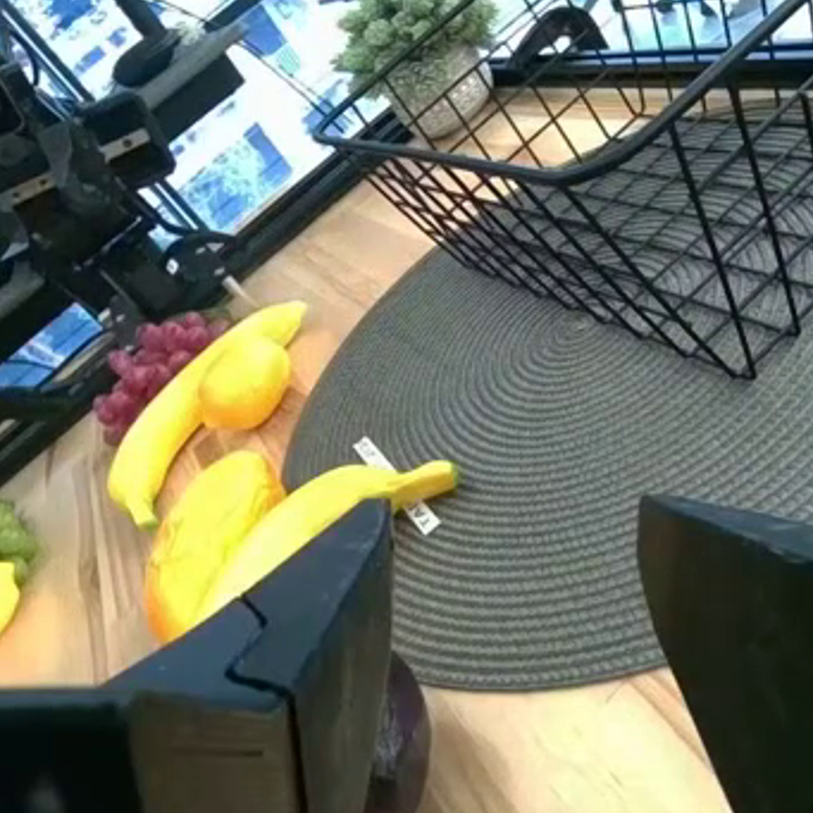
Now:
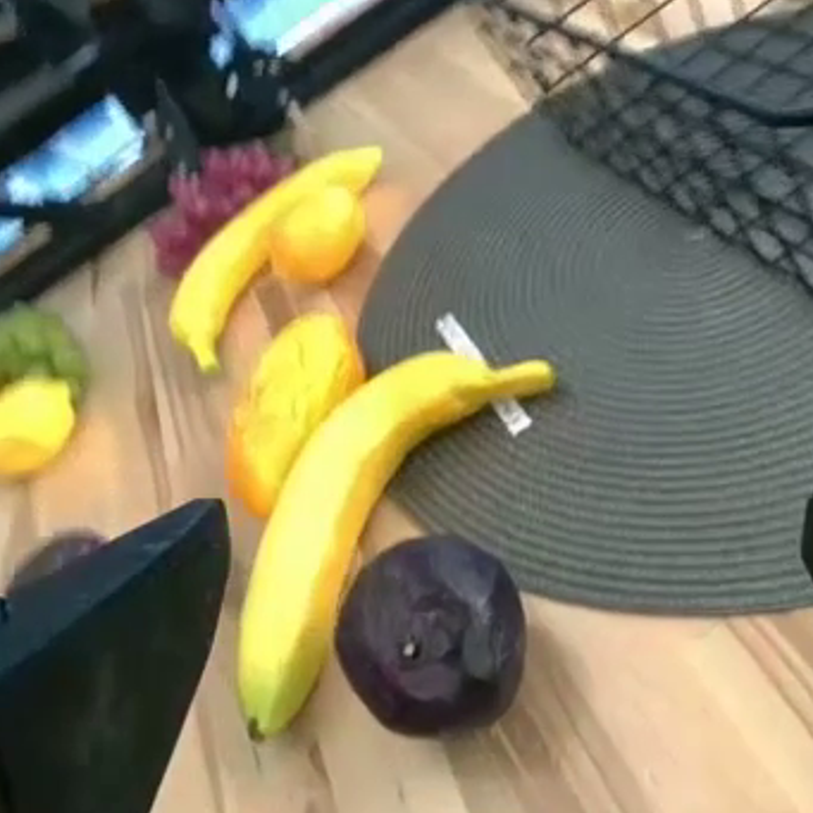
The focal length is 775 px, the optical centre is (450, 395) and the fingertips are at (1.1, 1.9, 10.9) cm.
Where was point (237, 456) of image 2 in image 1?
[154, 594]
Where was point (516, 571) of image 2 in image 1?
[428, 668]
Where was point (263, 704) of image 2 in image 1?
out of view
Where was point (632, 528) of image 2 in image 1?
[537, 604]
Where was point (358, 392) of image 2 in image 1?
[271, 512]
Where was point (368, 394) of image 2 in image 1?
[279, 513]
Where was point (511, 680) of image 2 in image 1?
[412, 777]
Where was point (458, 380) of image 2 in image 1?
[366, 488]
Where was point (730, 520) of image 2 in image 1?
[627, 580]
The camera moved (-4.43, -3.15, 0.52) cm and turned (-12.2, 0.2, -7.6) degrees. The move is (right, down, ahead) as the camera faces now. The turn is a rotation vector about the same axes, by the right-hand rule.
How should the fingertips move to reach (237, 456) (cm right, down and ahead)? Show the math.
In image 1: (154, 594)
Lens distortion: small
With the camera's turn undone = (154, 594) rotated by (12.2, -0.2, 7.6) degrees = (146, 386)
Shift in x = 146 - 237 = -91 px
Pixels from centre = 146 - 450 = -304 px
Depth = (focal length · move right - pixels from centre · move ahead) / shift = (775 · (-4.43) - (-304) · 0.52) / (-91) = (-3433.25 - (-158.08)) / (-91) = -3275.17 / (-91) = 36.0 cm
Right of the camera = (x - centre x) · depth / focal length = (237 - 450) · 36.0 / 775 = -9.9 cm
Down from the camera = (y - centre y) · depth / focal length = (456 - 395) · 36.0 / 775 = 2.8 cm
Offset = (right, down, depth) - fingertips = (-9.9, 2.8, 36.0) - (1.1, 1.9, 10.9) = (-11.0, 0.9, 25.1) cm
Between the fingers? no
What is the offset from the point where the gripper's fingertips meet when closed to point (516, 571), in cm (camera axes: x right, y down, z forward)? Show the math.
In image 1: (428, 668)
Lens distortion: small
With the camera's turn undone = (428, 668) rotated by (12.2, -0.2, 7.6) degrees = (403, 488)
Shift in x = 403 - 516 = -113 px
Pixels from centre = 403 - 450 = -47 px
Depth = (focal length · move right - pixels from centre · move ahead) / shift = (775 · (-4.43) - (-47) · 0.52) / (-113) = (-3433.25 - (-24.44)) / (-113) = -3408.81 / (-113) = 30.2 cm
Right of the camera = (x - centre x) · depth / focal length = (516 - 450) · 30.2 / 775 = 2.6 cm
Down from the camera = (y - centre y) · depth / focal length = (571 - 395) · 30.2 / 775 = 6.9 cm
Offset = (right, down, depth) - fingertips = (2.6, 6.9, 30.2) - (1.1, 1.9, 10.9) = (1.5, 5.0, 19.3) cm
Between the fingers? no
